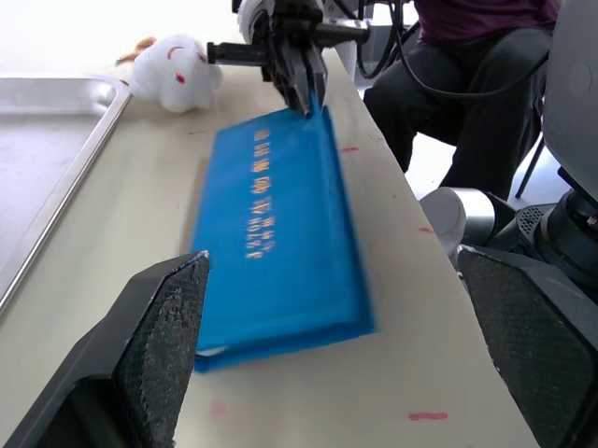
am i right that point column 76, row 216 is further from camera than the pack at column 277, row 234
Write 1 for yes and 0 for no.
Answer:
1
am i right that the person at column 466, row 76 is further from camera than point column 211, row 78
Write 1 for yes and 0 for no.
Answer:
1
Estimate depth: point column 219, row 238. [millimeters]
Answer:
196 millimeters
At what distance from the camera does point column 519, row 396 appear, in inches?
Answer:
3.0 inches
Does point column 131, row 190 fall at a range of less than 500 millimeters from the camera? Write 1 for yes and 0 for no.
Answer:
1
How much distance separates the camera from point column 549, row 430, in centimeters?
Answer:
6.7 centimeters
